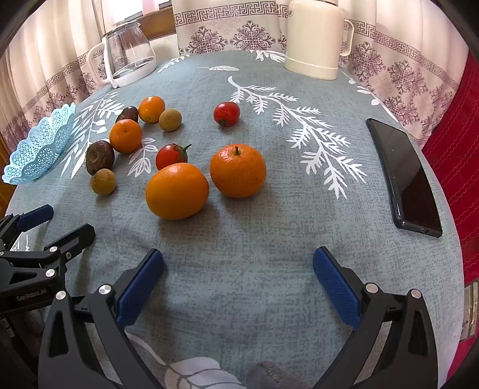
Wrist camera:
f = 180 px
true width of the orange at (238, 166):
4 centimetres
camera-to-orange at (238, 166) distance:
12 centimetres
